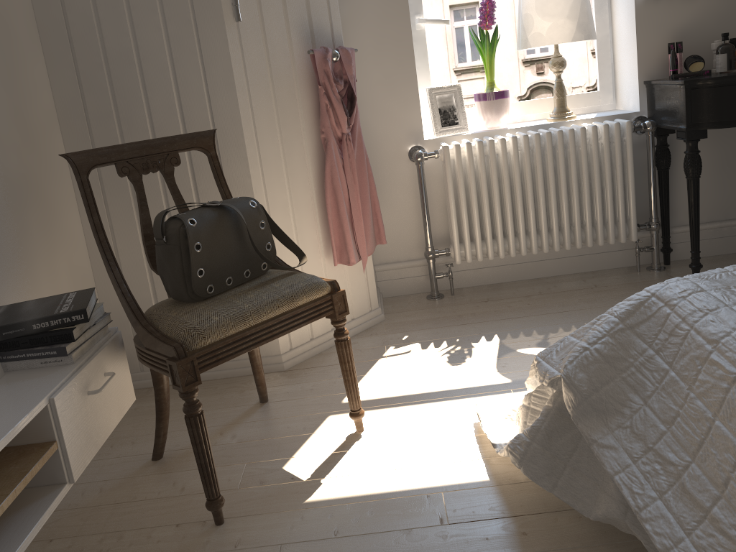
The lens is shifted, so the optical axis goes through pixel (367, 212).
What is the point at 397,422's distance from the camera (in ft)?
6.02

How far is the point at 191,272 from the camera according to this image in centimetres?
155

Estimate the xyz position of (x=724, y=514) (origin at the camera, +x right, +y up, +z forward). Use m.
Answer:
(0.50, -0.43, 0.90)

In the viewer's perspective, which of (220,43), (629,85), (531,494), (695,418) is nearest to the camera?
(695,418)

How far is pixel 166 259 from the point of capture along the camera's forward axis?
1574mm

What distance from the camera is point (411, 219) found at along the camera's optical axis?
286 centimetres

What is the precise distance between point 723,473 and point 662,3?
2.28 m

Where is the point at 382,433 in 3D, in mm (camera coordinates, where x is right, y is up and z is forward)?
(40, -625, 1793)

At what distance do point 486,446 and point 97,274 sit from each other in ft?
4.73

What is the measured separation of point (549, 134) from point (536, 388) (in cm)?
136

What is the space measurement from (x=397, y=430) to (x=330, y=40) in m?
1.41

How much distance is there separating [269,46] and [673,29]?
173 cm

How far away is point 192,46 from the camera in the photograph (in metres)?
2.08

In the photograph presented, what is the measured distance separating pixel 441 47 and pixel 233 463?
2.03m

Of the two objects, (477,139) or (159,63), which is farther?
(477,139)

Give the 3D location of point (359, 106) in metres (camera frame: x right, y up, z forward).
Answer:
(-0.04, 0.46, 2.76)

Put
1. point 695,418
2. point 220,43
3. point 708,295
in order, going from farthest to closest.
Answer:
point 220,43 → point 708,295 → point 695,418

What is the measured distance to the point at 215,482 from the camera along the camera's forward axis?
1.48 meters

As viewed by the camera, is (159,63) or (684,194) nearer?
(159,63)

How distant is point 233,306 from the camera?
1.56 m

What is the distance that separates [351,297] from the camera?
2.53 meters

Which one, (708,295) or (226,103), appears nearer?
(708,295)

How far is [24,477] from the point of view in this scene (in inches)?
45.5
